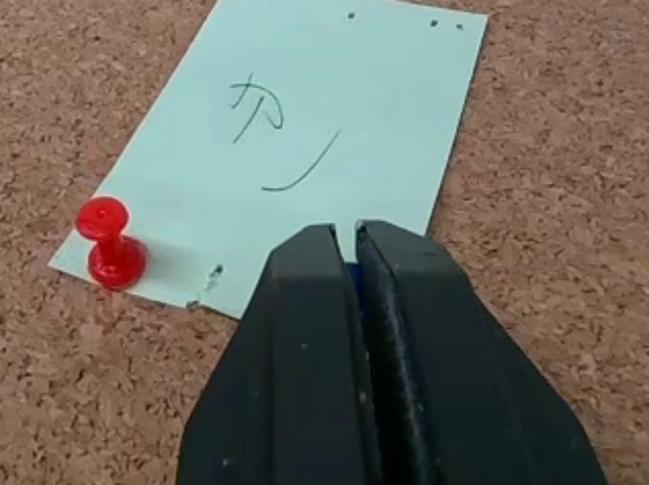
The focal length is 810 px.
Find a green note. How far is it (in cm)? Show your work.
Location: (299, 136)
Opposite edges: (150, 110), (439, 192)
Apparent size = √((439 − 150)² + (192 − 110)²) = 300 px
True size ≈ 5.1 cm
Depth = focal length × true size ÷ apparent size = 810 × 5.1 ÷ 300 = 13.8 cm
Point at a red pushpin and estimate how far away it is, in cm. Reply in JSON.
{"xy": [107, 244], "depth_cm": 11.0}
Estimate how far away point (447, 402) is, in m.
0.066
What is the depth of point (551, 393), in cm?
7.0
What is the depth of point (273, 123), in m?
0.136
